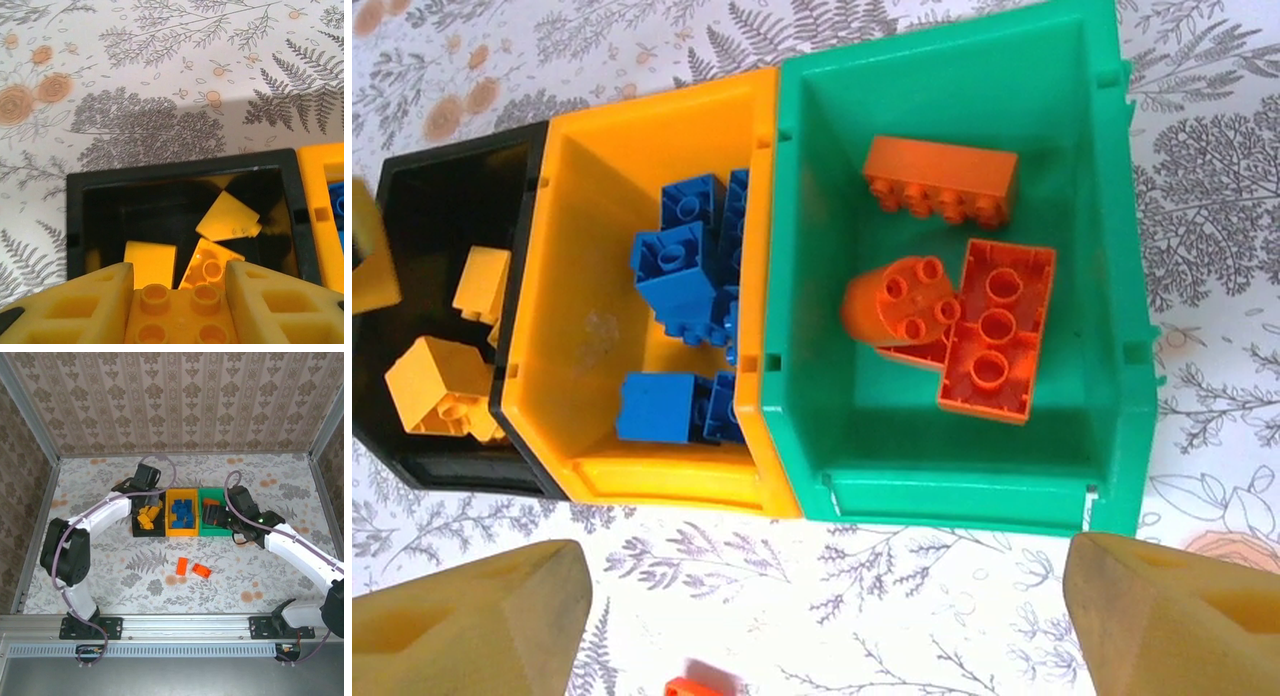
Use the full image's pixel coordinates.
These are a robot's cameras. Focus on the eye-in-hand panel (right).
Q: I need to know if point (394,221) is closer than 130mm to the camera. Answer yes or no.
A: no
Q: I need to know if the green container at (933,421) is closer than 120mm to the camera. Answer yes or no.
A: no
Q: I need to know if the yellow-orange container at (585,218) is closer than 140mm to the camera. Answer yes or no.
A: no
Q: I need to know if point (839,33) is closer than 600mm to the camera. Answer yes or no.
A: yes
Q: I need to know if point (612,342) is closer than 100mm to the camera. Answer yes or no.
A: no
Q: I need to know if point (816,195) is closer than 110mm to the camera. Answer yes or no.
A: no
